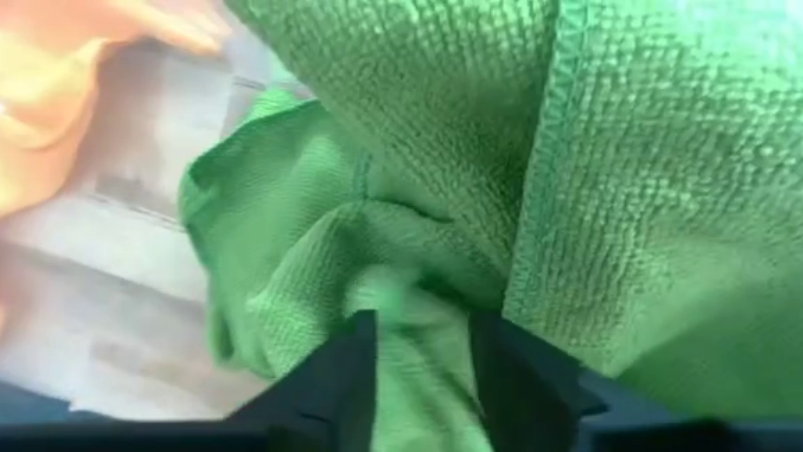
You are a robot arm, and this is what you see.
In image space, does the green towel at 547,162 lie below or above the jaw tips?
The green towel at 547,162 appears above the jaw tips in the image.
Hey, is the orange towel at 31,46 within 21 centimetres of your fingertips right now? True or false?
False
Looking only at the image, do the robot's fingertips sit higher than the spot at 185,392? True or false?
True.
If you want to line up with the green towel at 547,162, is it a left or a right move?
Hmm, right.
